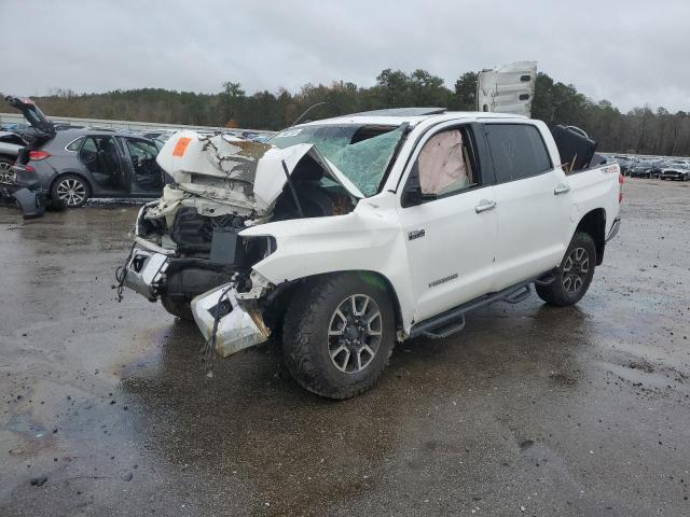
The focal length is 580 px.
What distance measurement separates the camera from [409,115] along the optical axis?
4.62 meters

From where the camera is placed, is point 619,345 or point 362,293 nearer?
point 362,293

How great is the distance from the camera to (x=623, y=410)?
3.86m

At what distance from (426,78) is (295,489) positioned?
6697cm

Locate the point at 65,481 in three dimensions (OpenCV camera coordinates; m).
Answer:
(-1.42, 1.13, 2.91)

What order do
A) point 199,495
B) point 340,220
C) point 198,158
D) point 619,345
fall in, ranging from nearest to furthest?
point 199,495
point 340,220
point 198,158
point 619,345

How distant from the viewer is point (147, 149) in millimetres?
12031

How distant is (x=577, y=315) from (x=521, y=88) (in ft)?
20.8

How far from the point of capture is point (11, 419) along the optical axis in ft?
11.5

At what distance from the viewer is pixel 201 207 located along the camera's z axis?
4.33 metres

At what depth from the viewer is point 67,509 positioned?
270 centimetres

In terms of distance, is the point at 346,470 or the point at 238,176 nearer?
the point at 346,470

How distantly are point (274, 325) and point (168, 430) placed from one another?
0.91 meters

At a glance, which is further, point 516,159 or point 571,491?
point 516,159

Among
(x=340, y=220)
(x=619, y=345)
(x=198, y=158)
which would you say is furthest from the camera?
(x=619, y=345)

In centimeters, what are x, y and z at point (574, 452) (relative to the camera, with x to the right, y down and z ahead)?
(132, 112, 332)

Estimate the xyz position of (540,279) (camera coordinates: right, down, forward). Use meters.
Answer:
(1.88, 0.20, 5.52)

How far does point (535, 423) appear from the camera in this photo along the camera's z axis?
3.65 meters

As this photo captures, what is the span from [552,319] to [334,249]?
10.2 ft

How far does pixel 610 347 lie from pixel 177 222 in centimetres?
380

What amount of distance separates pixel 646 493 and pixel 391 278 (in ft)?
6.07

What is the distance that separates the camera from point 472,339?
511cm

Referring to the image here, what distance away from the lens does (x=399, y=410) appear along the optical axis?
3.78 metres
